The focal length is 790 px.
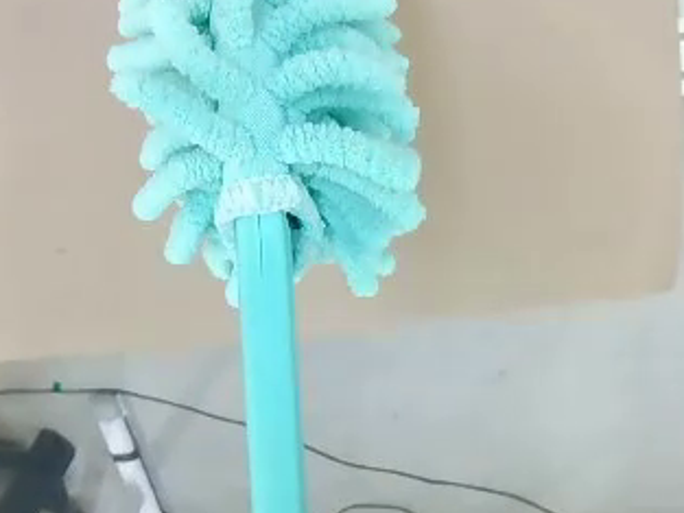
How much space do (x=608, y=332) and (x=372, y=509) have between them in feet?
2.120

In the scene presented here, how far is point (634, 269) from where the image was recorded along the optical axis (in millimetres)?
459

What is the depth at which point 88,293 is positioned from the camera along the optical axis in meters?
0.484

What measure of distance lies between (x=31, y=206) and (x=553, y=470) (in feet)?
4.606

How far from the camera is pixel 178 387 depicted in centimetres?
161.6

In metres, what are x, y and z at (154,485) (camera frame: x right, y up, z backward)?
(-0.430, -0.528, -1.741)

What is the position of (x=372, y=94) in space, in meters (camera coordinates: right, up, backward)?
(0.006, 0.030, -0.144)

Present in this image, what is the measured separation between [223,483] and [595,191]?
145.9cm

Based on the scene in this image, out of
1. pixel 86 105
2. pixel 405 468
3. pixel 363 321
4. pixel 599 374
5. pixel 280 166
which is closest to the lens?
pixel 280 166

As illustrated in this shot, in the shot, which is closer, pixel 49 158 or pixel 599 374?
pixel 49 158

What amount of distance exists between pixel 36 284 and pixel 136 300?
68 millimetres

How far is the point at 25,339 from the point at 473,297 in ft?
0.967

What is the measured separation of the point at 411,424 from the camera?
5.161 ft

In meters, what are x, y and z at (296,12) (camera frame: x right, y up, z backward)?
(-0.007, 0.045, -0.142)

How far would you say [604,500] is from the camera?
64.52 inches

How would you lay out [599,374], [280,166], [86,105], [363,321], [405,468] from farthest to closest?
[405,468], [599,374], [363,321], [86,105], [280,166]

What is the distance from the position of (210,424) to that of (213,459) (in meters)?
0.097

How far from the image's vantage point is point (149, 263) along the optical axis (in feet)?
1.551

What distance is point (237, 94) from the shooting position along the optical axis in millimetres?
135

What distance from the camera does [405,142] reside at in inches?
5.97

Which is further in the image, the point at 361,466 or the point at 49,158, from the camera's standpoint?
the point at 361,466

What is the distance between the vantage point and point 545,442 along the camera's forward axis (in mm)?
1578

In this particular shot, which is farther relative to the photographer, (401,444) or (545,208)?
(401,444)
